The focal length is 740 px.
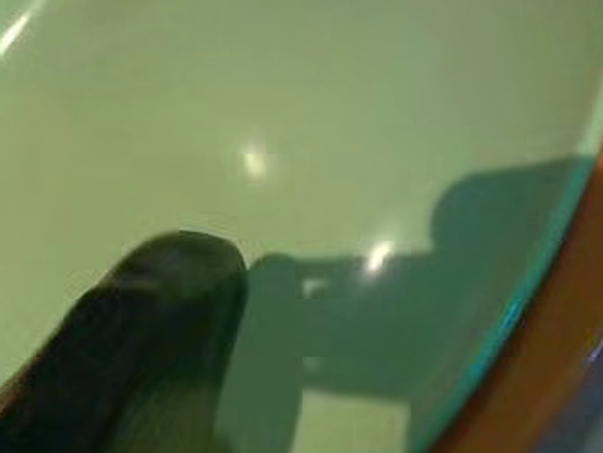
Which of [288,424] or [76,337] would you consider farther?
[288,424]

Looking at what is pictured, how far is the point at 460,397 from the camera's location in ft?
0.279

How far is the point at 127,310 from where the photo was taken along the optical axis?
0.077m

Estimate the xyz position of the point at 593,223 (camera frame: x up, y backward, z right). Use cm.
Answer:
(0.0, -8.8, 3.6)

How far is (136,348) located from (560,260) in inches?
1.97

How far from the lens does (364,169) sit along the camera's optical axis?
0.123 meters

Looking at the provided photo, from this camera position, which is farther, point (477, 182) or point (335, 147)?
point (335, 147)

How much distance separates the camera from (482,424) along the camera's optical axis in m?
0.083

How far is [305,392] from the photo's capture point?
4.23 inches

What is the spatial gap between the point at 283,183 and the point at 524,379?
2.52 inches

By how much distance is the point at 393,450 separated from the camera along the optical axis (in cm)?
8.8

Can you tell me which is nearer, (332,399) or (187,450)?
(187,450)

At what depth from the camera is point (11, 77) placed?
218 mm

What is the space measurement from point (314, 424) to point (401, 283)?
2.3 centimetres

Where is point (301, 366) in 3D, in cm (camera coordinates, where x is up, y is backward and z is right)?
(-2.1, -11.1, 0.0)

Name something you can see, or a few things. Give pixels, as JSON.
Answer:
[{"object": "green plate", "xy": [247, 87]}]

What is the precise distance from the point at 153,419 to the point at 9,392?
0.013 meters

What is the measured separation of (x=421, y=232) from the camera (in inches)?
4.28
